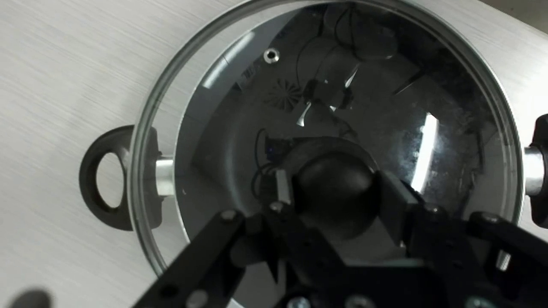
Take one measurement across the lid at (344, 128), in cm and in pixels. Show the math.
True size ≈ 24.8 cm
Edge pixels: (133, 140), (512, 120)
Size in the image = sqrt((512 - 133)^2 + (140 - 120)^2) = 380 px
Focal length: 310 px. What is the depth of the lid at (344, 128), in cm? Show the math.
Distance from the camera = focal length * true size / size in the image = 310 * 24.8 / 380 = 20.2 cm
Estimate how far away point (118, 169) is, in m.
0.357
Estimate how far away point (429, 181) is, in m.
0.208
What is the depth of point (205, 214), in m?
0.215
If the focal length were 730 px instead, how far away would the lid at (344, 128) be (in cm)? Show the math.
Distance from the camera = focal length * true size / size in the image = 730 * 24.8 / 380 = 47.6 cm
